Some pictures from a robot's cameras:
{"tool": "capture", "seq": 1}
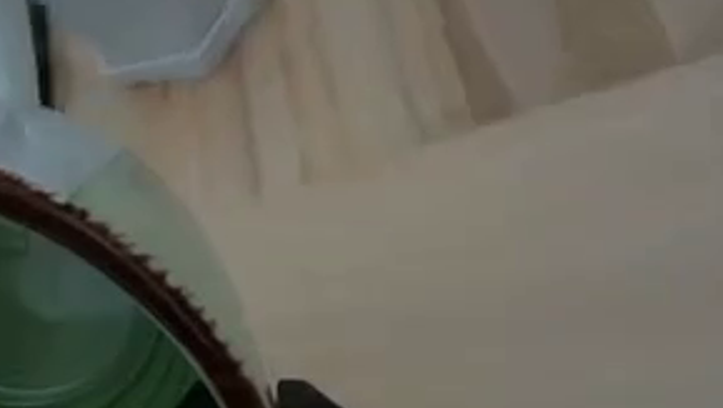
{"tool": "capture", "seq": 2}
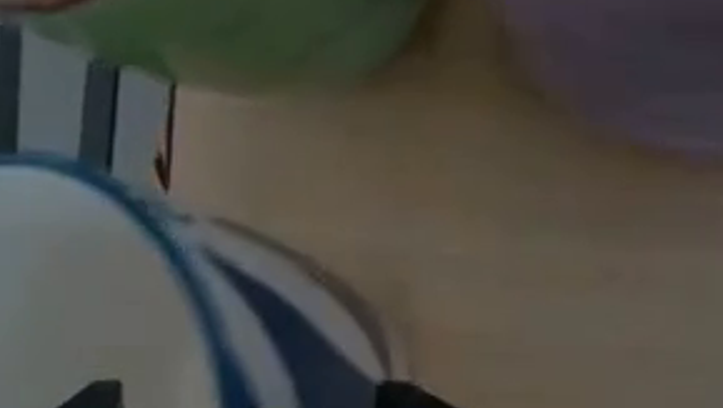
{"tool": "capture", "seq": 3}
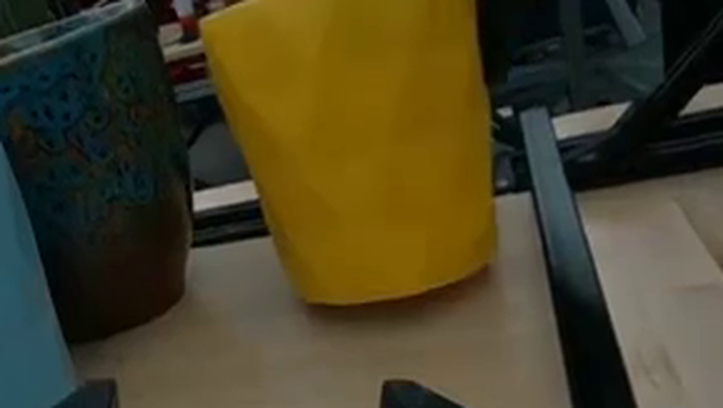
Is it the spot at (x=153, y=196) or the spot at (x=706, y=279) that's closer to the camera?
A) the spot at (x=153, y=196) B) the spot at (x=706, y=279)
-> A)
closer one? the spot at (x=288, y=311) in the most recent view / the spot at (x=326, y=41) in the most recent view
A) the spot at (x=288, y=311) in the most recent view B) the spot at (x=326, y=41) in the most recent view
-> B)
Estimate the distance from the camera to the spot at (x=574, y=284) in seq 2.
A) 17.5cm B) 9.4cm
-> A)
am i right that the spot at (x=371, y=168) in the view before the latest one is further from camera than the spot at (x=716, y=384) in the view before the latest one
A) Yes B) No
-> A)
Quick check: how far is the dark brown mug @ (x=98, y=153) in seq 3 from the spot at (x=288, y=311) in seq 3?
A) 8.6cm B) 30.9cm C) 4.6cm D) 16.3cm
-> A)
